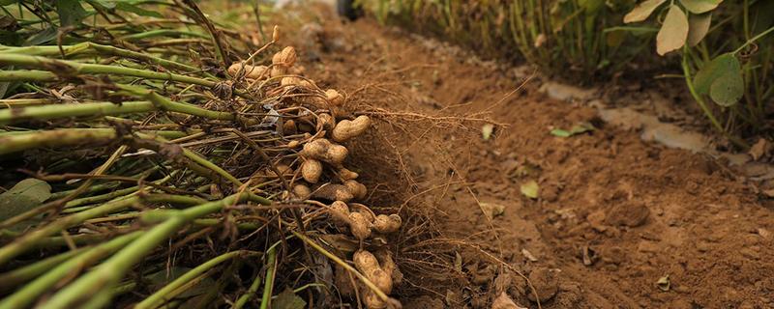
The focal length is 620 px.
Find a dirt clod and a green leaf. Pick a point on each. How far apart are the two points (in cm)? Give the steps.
Dirt clod: at (628, 214), depth: about 67.9 cm
Green leaf: at (672, 31), depth: about 62.5 cm
Gap across the image: about 19.1 cm
Depth gap = 67.9 - 62.5 = 5.4 cm
Total distance = sqrt(gap across the image^2 + depth gap^2) = sqrt(19.1^2 + 5.4^2) = 19.8 cm
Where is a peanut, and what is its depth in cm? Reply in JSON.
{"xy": [324, 152], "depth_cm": 50.5}
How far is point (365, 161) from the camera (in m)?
0.578
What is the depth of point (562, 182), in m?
0.765
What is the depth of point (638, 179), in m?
0.735
